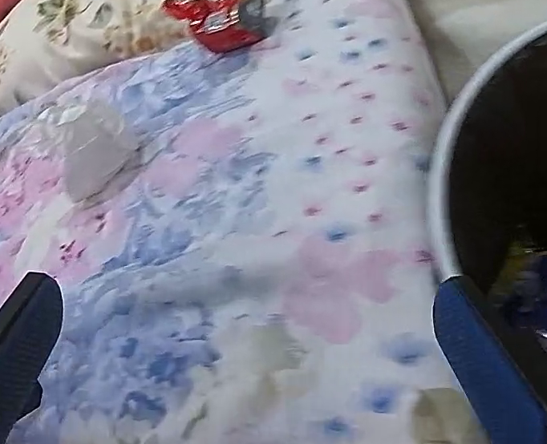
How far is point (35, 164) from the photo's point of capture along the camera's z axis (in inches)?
16.52

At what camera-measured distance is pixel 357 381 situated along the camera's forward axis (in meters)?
0.180

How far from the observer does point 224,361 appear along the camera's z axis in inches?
8.43

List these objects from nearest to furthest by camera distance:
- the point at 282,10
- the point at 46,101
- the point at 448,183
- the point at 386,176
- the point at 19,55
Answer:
the point at 448,183 < the point at 386,176 < the point at 282,10 < the point at 46,101 < the point at 19,55

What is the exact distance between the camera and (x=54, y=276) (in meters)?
0.307

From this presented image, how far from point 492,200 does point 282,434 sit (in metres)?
0.127

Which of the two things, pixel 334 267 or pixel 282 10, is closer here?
pixel 334 267

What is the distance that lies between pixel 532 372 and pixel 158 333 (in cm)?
19.4

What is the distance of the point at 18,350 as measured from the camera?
9.0 centimetres

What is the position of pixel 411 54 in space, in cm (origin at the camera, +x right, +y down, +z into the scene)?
(9.1, -10.6, 30.0)

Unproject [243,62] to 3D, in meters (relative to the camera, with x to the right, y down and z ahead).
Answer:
(-0.022, -0.119, 0.354)

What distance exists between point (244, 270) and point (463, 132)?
118mm

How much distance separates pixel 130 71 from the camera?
437mm

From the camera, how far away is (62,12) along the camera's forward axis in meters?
0.641

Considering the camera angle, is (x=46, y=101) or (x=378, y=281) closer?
(x=378, y=281)

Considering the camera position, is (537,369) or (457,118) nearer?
(537,369)

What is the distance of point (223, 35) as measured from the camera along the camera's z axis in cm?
34.6

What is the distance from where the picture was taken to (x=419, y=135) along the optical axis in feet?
0.804

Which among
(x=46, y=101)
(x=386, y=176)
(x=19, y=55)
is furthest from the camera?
(x=19, y=55)

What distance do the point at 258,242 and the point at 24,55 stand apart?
0.643 metres

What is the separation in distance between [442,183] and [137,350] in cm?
16.5

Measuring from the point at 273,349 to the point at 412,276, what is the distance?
0.065 m

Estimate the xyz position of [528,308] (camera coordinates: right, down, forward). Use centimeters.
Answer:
(9.5, 3.5, 16.6)
